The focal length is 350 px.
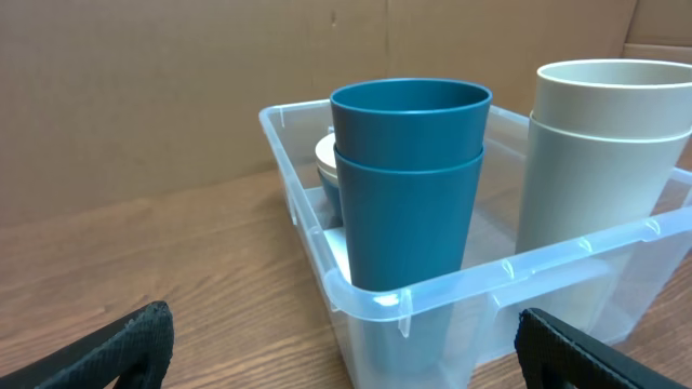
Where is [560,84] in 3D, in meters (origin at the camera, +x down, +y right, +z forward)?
(-0.068, 0.130, 0.213)

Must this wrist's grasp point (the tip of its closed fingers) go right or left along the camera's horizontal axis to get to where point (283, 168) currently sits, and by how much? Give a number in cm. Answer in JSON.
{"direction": "left", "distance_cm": 5.3}

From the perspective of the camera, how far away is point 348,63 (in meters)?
0.598

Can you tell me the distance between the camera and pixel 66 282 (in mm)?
387

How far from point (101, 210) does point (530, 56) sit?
0.859 metres

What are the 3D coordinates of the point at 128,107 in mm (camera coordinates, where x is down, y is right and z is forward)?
(-127, -313, 498)

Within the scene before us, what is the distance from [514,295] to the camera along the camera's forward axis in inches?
7.88

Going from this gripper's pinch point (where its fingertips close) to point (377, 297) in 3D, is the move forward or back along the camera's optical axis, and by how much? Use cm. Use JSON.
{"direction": "forward", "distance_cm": 6.3}

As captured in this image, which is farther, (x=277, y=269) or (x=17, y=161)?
(x=17, y=161)

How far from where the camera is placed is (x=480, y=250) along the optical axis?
0.395 meters

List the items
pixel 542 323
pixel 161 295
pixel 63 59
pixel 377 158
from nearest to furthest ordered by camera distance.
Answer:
pixel 542 323 → pixel 377 158 → pixel 161 295 → pixel 63 59

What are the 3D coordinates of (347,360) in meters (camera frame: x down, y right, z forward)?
(0.117, 0.000, 0.248)

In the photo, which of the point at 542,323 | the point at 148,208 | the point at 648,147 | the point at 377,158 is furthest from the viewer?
the point at 148,208

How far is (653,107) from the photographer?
189 millimetres

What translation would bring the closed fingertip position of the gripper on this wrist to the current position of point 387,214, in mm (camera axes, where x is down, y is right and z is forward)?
(-24, 23, 94)

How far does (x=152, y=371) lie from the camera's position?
0.282ft

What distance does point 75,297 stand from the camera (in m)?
0.363

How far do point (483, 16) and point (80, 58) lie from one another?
0.659m

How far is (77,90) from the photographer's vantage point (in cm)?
46.6

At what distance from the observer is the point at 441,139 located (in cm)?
16.6

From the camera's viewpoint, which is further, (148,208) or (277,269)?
(148,208)

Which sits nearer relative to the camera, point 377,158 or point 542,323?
point 542,323

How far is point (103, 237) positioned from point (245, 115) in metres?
0.267

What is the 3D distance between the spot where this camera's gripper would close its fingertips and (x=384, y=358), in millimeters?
114

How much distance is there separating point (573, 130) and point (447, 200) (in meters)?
0.101

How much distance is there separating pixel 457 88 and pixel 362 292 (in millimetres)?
136

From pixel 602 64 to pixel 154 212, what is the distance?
1.810 ft
